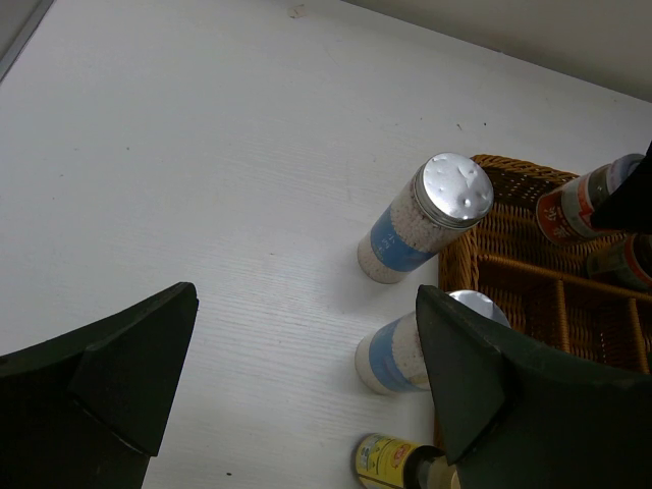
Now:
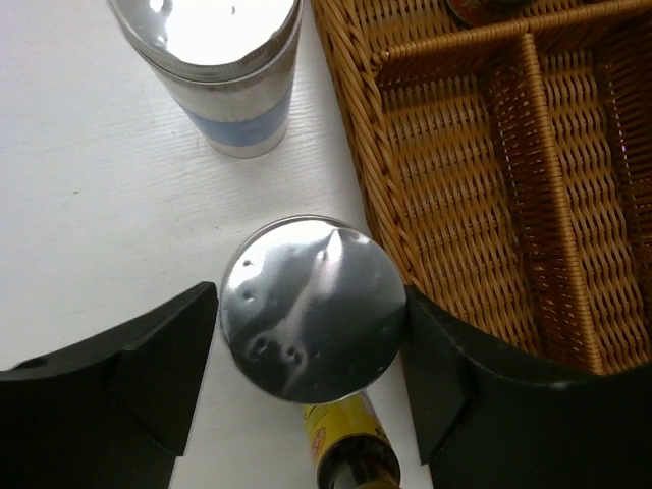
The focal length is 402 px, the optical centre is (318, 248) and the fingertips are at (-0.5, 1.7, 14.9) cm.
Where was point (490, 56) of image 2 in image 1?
[534, 287]
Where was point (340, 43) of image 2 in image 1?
[465, 242]
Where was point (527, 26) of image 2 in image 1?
[560, 276]
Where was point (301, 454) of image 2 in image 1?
out of view
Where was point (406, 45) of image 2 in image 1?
[498, 257]
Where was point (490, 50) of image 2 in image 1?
[536, 282]
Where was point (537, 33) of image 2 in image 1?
[565, 282]
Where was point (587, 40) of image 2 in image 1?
[588, 304]
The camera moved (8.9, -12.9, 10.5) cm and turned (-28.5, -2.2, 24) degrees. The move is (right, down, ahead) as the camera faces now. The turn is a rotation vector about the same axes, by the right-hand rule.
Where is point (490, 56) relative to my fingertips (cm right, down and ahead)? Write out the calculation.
Same point in image 1: (534, 287)
Lens distortion: small
Corrected for the turn = (534, 287) rotated by (28.5, 2.2, -24) degrees = (538, -35)
Disparity in y = -35 − 56 = -91 px
Pixels from centre = -35 − 248 = -283 px
Depth = (focal length × move down − pixels from centre × move ahead) / disparity = (402 × (-12.9) − (-283) × 10.5) / (-91) = (-5185.8 − (-2971.5)) / (-91) = -2214.3 / (-91) = 24.3 cm
Right of the camera ≈ 10.6 cm
Down from the camera ≈ -11.8 cm
Offset = (right, down, depth) − fingertips = (10.6, -11.8, 24.3) − (-0.5, 1.7, 14.9) = (11.1, -13.5, 9.4) cm
Would closing now pinch that exact spot? no
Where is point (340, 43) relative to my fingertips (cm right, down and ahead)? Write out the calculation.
Same point in image 1: (465, 242)
Lens distortion: small
Corrected for the turn = (465, 242) rotated by (28.5, 2.2, -24) degrees = (447, -56)
Disparity in x = 447 − 340 = 107 px
Pixels from centre = 447 − 318 = 129 px
Depth = (focal length × move right − pixels from centre × move ahead) / disparity = (402 × 8.9 − 129 × 10.5) / 107 = (3577.8 − 1354.5) / 107 = 2223.3 / 107 = 20.8 cm
Right of the camera = (x − centre x) × depth / focal length = (340 − 318) × 20.8 / 402 = 1.1 cm
Down from the camera = (y − centre y) × depth / focal length = (43 − 248) × 20.8 / 402 = -10.6 cm
Offset = (right, down, depth) − fingertips = (1.1, -10.6, 20.8) − (-0.5, 1.7, 14.9) = (1.6, -12.3, 5.9) cm
Would closing now pinch that exact spot? no
